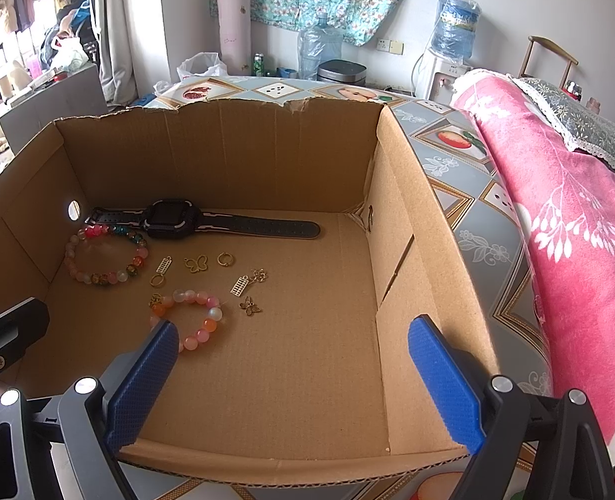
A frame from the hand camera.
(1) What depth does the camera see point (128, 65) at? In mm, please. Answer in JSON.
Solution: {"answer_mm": 1298}
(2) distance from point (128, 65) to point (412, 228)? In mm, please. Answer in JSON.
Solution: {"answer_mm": 1888}
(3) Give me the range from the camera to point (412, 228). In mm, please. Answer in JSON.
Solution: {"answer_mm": 154}
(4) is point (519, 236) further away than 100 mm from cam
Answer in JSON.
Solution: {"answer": true}
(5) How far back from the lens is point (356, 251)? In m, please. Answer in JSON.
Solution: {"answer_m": 0.256}
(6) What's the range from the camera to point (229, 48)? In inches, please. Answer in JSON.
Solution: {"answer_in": 59.8}
